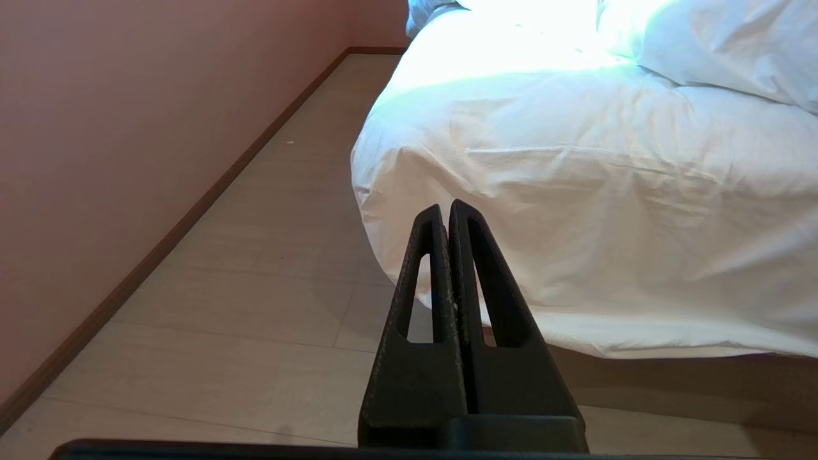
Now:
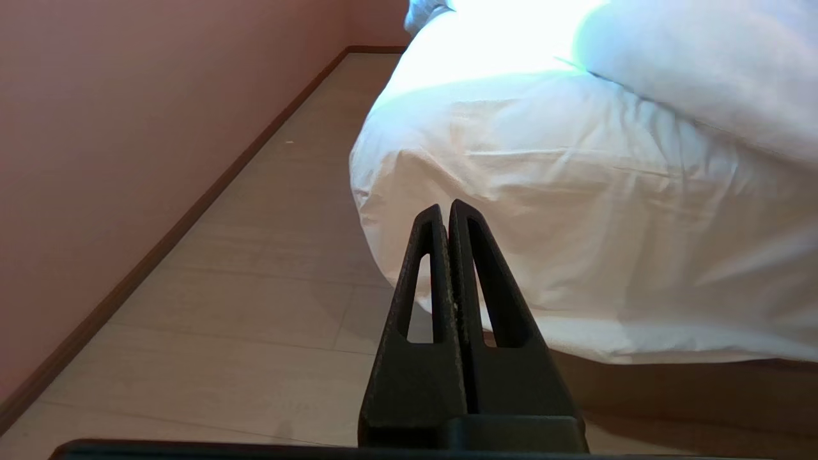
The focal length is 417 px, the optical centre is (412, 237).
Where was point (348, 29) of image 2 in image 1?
[348, 30]
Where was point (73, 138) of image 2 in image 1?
[76, 137]
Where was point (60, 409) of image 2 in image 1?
[64, 406]
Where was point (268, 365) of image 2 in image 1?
[269, 362]
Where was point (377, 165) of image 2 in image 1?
[378, 163]
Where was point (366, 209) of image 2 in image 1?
[367, 206]
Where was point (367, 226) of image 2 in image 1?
[368, 223]
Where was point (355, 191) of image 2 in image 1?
[356, 189]
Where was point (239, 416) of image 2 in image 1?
[241, 413]
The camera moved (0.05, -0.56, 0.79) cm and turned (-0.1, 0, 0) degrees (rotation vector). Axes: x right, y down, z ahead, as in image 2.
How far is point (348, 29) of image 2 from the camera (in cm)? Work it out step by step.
Same point in image 1: (348, 30)
Lens distortion: small
Corrected for the turn = (348, 30) rotated by (0.1, 0, 0) degrees = (348, 29)
Disparity in x = 348 - 348 = 0 px, too small to triangulate
Depth by eye: about 228.3 cm
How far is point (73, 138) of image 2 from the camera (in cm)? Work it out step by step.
Same point in image 1: (76, 137)
Lens distortion: small
Corrected for the turn = (76, 137) rotated by (0.1, 0, 0) degrees = (76, 136)
Disparity in x = 76 - 73 = 3 px, too small to triangulate
Depth by eye: about 81.9 cm
